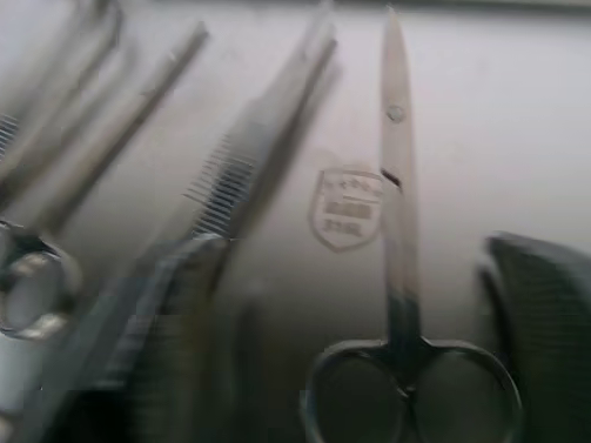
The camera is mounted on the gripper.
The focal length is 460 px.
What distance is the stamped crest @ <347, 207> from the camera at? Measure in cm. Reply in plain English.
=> About 11.9 centimetres from the camera.
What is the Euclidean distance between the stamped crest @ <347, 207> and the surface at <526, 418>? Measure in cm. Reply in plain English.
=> Around 6.2 centimetres.
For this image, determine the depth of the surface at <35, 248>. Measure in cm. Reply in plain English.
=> It's 11.4 centimetres away.
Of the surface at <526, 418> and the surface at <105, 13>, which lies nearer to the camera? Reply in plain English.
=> the surface at <526, 418>
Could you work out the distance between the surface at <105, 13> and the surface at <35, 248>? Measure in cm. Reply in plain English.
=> Just about 10.6 centimetres.
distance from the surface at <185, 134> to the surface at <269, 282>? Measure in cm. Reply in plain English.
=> I'd say 5.7 centimetres.
